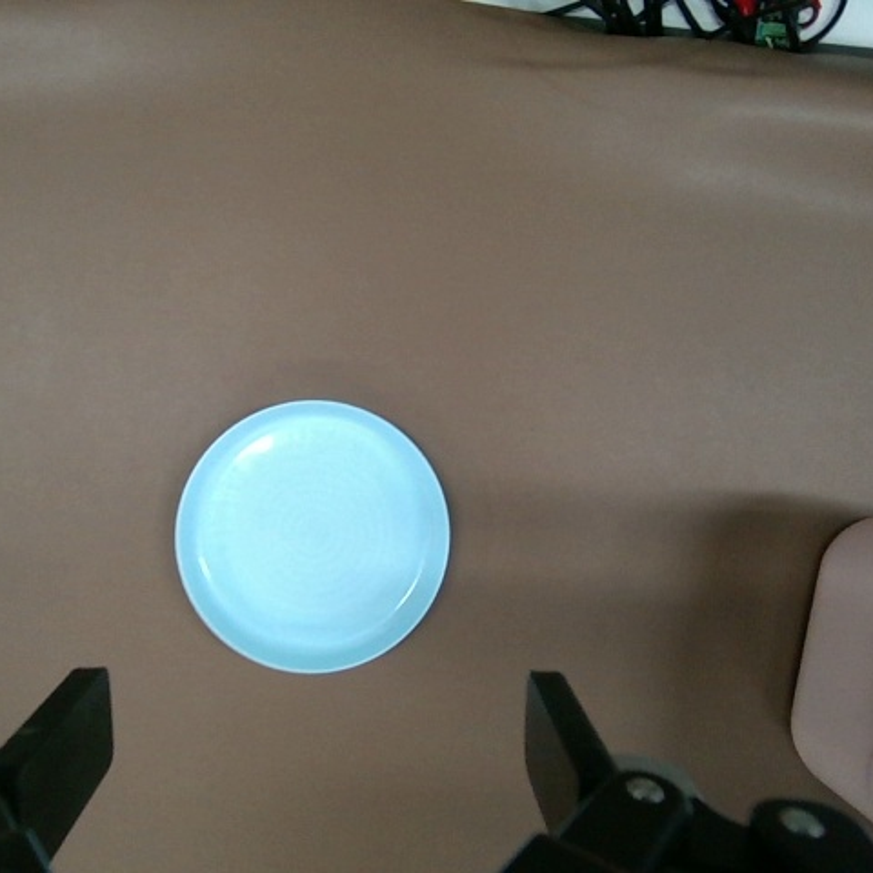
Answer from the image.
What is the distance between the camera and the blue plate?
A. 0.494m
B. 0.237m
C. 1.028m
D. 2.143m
A
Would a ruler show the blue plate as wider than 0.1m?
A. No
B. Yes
B
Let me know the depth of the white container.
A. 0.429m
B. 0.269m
A
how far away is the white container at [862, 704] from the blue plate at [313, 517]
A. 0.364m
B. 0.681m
A
